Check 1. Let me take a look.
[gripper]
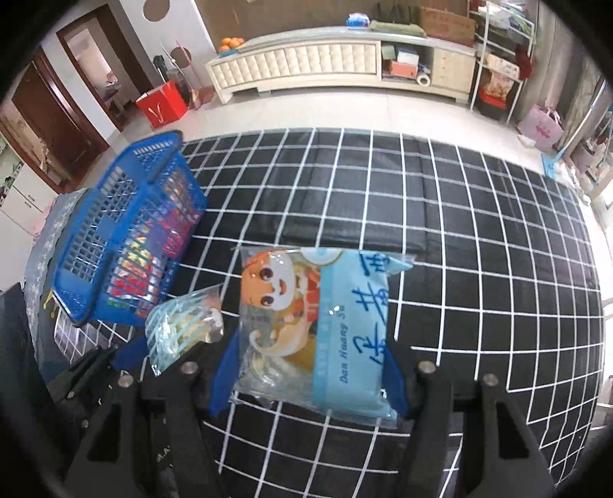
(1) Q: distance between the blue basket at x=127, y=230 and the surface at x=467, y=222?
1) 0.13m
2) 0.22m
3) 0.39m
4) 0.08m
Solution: 3
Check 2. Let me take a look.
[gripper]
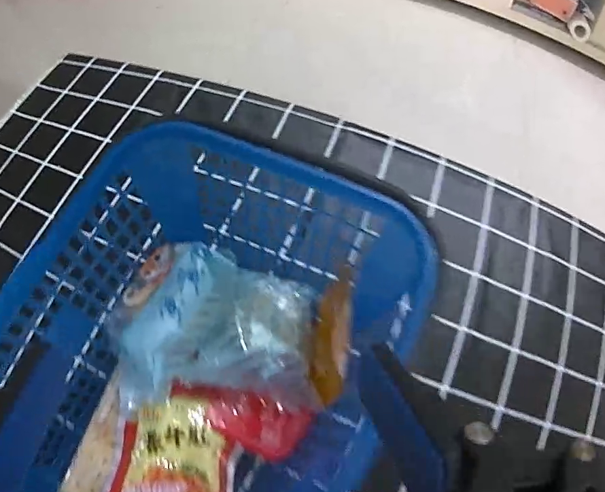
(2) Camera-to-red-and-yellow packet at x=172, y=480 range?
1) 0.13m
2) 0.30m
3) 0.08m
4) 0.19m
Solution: 4
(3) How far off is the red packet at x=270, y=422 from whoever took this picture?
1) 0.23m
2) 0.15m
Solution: 1
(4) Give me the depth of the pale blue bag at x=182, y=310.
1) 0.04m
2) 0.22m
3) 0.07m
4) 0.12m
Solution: 2
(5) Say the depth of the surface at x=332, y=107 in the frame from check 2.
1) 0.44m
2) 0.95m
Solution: 2
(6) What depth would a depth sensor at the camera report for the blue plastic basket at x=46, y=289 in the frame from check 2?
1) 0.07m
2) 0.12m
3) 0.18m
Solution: 3
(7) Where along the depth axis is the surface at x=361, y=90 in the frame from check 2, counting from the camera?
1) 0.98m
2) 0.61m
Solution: 1
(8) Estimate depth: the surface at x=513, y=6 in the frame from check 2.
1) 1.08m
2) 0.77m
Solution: 1
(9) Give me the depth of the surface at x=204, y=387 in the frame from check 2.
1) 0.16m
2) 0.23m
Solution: 2
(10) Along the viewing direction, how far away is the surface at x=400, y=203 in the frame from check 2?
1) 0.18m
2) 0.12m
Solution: 1
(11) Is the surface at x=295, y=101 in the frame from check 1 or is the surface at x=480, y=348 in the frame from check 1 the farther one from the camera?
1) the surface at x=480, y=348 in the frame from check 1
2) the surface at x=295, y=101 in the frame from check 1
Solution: 2
